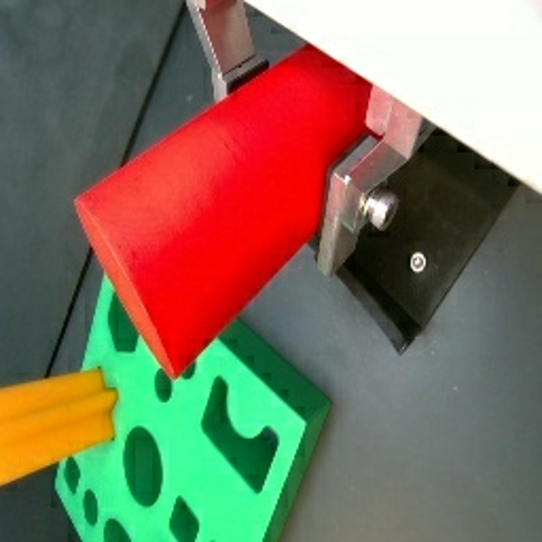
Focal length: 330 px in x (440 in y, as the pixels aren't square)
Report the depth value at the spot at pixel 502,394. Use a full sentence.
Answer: The range from the camera to the spot at pixel 502,394 is 202 mm.
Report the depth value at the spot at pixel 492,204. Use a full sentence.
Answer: The range from the camera to the spot at pixel 492,204 is 201 mm.
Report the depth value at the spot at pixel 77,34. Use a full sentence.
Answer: The range from the camera to the spot at pixel 77,34 is 335 mm.
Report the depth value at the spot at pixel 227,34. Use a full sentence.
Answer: The range from the camera to the spot at pixel 227,34 is 134 mm.
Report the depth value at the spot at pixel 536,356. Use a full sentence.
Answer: The range from the camera to the spot at pixel 536,356 is 194 mm.
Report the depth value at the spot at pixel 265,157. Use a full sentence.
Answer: The range from the camera to the spot at pixel 265,157 is 108 mm.
